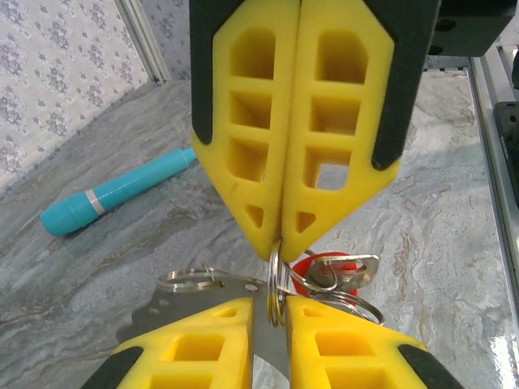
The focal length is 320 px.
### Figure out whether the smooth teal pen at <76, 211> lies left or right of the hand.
Left.

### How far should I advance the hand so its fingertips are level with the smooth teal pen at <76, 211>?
28.6 cm.

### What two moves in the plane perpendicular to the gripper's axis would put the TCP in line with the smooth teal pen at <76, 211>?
24.5 cm left, then 12.2 cm down.

